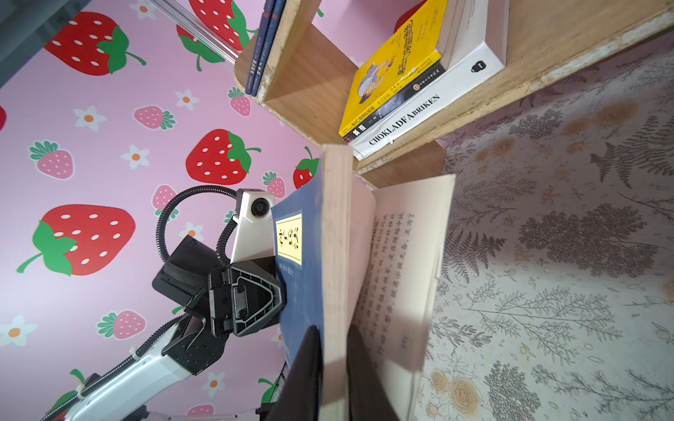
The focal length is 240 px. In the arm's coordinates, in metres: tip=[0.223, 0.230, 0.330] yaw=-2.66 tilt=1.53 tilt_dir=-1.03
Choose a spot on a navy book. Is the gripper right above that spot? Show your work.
Navy book: pixel (263, 28)
Where the gripper would land: below the picture
Gap right in the picture: about 0.043 m
Gap up in the picture: about 0.277 m
Picture right, in the arm's axes = (cos(yaw), sin(yaw)) = (cos(-2.66), sin(-2.66)) = (-0.886, -0.463)
Picture up, in the arm's axes = (-sin(yaw), cos(yaw)) = (0.463, -0.886)
Move = gap right * picture right + gap up * picture up = 0.043 * (-0.886, -0.463) + 0.277 * (0.463, -0.886) = (0.090, -0.265) m
Goal = tip + move = (0.223, 0.230) + (0.090, -0.265) = (0.313, -0.035) m
Distance to move = sqrt(0.090^2 + (-0.265)^2) = 0.280 m
Lined up (within 0.02 m)? 0.280 >= 0.02, so no
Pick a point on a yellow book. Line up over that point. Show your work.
Yellow book: pixel (408, 53)
Where the gripper would land: below the picture
Gap right in the picture: about 0.139 m
Gap up in the picture: about 0.320 m
Picture right, in the arm's axes = (cos(yaw), sin(yaw)) = (cos(-2.66), sin(-2.66)) = (-0.886, -0.463)
Picture up, in the arm's axes = (-sin(yaw), cos(yaw)) = (0.463, -0.886)
Move = gap right * picture right + gap up * picture up = 0.139 * (-0.886, -0.463) + 0.320 * (0.463, -0.886) = (0.025, -0.348) m
Goal = tip + move = (0.223, 0.230) + (0.025, -0.348) = (0.248, -0.118) m
Distance to move = sqrt(0.025^2 + (-0.348)^2) = 0.349 m
Lined up before moving (within 0.02 m)? 0.349 >= 0.02, so no
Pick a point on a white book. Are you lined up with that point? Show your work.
White book: pixel (478, 56)
Where the gripper would land: below the picture
Gap right in the picture: about 0.165 m
Gap up in the picture: about 0.225 m
Picture right, in the arm's axes = (cos(yaw), sin(yaw)) = (cos(-2.66), sin(-2.66)) = (-0.886, -0.463)
Picture up, in the arm's axes = (-sin(yaw), cos(yaw)) = (0.463, -0.886)
Move = gap right * picture right + gap up * picture up = 0.165 * (-0.886, -0.463) + 0.225 * (0.463, -0.886) = (-0.042, -0.276) m
Goal = tip + move = (0.223, 0.230) + (-0.042, -0.276) = (0.181, -0.046) m
Distance to move = sqrt((-0.042)^2 + (-0.276)^2) = 0.279 m
Lined up (within 0.02 m)? 0.279 >= 0.02, so no
